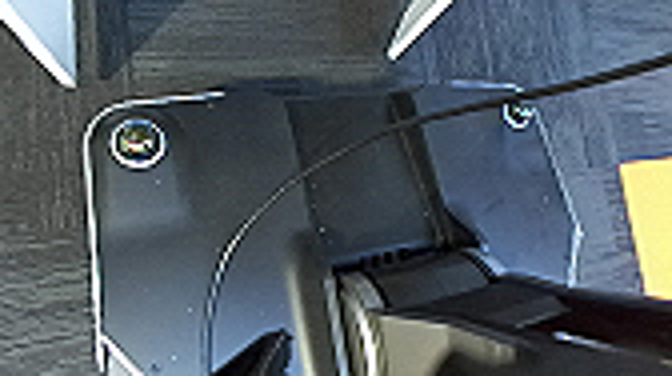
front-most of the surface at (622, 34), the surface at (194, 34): surface at (194, 34)
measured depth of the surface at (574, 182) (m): 0.966
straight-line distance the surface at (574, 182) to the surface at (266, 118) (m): 0.903
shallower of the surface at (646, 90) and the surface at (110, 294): surface at (110, 294)
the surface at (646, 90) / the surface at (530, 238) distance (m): 0.984
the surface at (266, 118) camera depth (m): 0.451
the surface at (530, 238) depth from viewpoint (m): 0.531
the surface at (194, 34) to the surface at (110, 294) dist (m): 0.535
